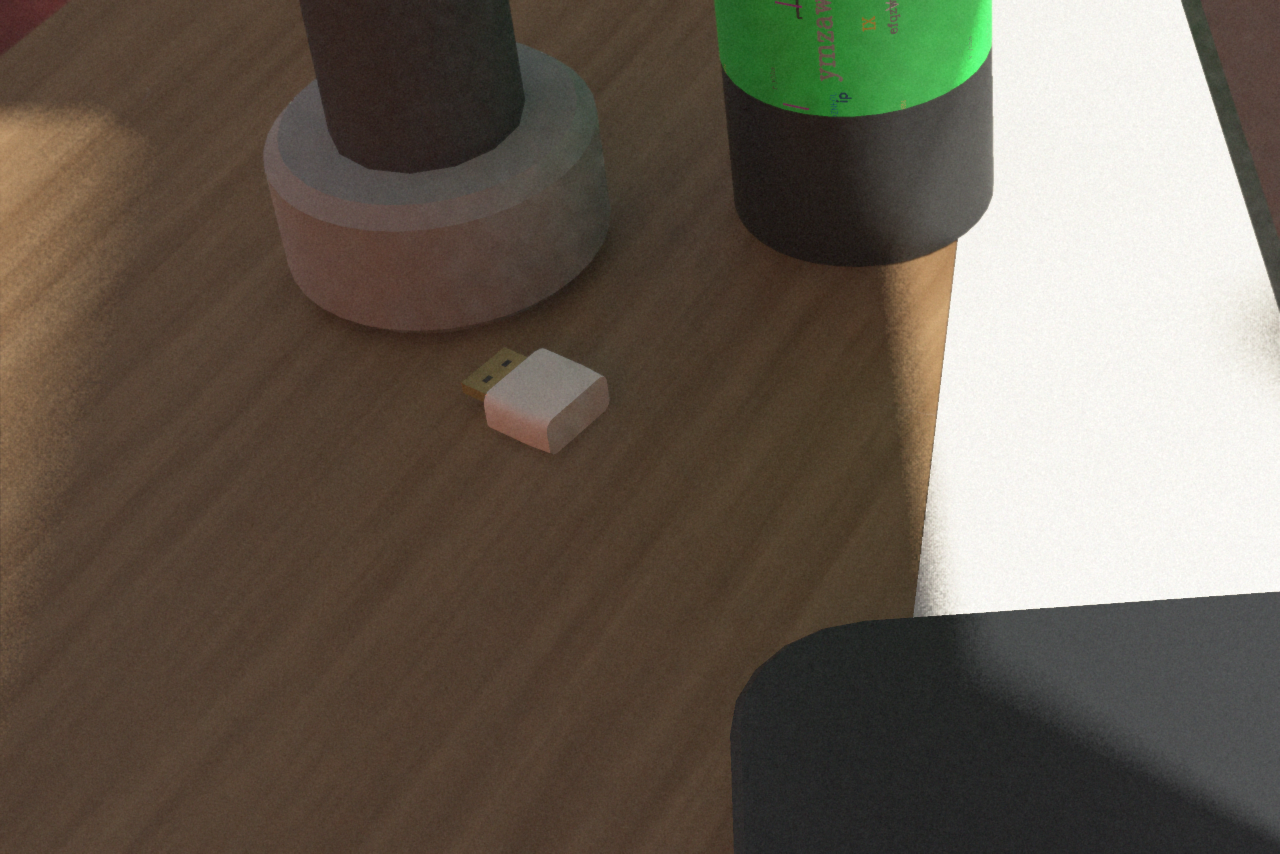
- Range to the plug at [538, 397] (metres)? A rough figure will do. Tell me briefly.
- Somewhere near 0.50 meters.
- Range to the spot at [779, 501] (metres)? A rough figure will do. Tell me briefly.
- Somewhere near 0.49 meters.
- Range to the spot at [915, 820] (metres)? A rough figure will do. Tell me briefly.
- Somewhere near 0.41 meters.
- Range to the spot at [743, 31] (metres)? A rough figure will do. Tell me briefly.
- Somewhere near 0.51 meters.
- Range to the spot at [1192, 715] (metres)? A rough figure will do. Tell me briefly.
- Somewhere near 0.42 meters.
- Range to the spot at [408, 602] (metres)? A rough figure will do. Tell me briefly.
- Somewhere near 0.47 meters.
